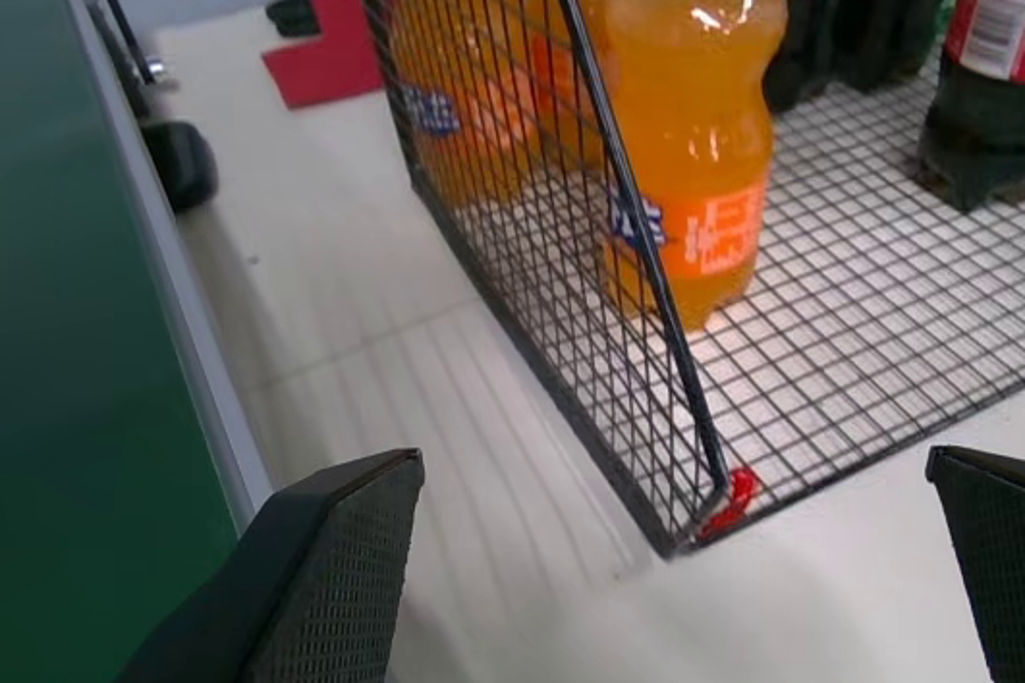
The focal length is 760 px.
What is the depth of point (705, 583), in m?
0.232
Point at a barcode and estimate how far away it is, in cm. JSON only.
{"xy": [1000, 16], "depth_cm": 29.0}
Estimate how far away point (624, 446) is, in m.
0.271
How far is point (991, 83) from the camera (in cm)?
30.7
